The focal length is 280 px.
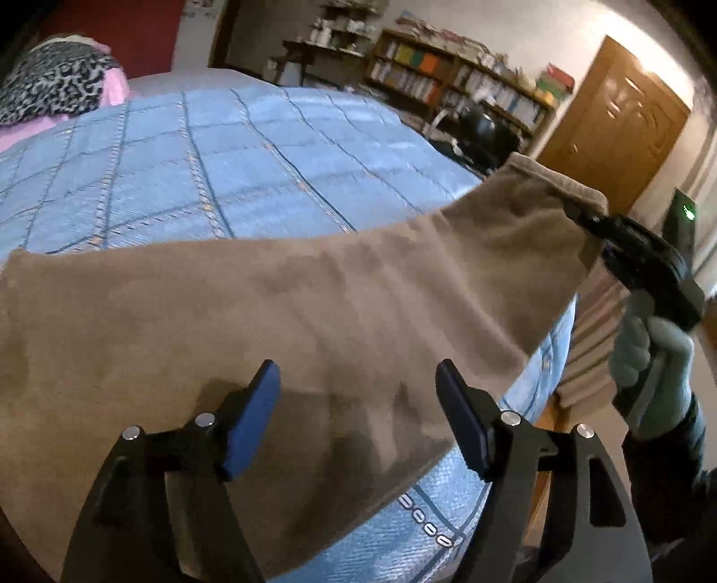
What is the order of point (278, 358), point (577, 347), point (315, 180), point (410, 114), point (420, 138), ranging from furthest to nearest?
point (410, 114) → point (577, 347) → point (420, 138) → point (315, 180) → point (278, 358)

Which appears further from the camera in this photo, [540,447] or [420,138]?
[420,138]

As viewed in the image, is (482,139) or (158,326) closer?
(158,326)

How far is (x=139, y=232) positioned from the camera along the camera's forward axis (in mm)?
204

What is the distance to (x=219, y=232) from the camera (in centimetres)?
24.0

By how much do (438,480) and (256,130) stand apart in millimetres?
563

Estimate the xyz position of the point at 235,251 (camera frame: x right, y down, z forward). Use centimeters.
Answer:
(-8.7, -3.1, 18.4)

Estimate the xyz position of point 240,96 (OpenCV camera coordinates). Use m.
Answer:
(-0.273, -0.467, 0.483)

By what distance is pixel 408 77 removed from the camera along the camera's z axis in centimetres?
182.6

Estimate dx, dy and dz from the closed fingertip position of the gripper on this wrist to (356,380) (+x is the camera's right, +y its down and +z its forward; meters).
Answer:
(0.000, 0.016, 0.027)

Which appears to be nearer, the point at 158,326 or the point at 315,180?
the point at 158,326

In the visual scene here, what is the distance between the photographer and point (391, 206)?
0.368 metres

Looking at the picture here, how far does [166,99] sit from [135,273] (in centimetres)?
54.0

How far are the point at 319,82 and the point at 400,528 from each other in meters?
3.569

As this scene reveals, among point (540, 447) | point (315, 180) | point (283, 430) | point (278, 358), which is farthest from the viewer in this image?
point (315, 180)

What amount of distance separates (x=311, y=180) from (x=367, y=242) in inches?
7.24

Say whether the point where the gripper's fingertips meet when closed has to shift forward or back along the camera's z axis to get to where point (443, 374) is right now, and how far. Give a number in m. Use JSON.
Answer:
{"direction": "back", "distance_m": 0.023}

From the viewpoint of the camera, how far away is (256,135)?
408mm

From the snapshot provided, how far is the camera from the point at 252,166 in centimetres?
33.6

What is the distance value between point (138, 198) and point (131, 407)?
9.91 inches

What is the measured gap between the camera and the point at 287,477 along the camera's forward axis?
0.362 ft

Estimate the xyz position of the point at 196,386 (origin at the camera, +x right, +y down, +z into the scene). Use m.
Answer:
(-0.084, 0.049, 0.122)

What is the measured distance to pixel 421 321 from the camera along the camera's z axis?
199 millimetres

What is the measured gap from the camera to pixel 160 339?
5.02 inches

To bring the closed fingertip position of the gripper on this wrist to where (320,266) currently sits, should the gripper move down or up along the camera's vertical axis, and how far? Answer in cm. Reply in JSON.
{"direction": "up", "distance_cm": 5.5}

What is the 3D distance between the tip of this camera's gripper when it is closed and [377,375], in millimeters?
38
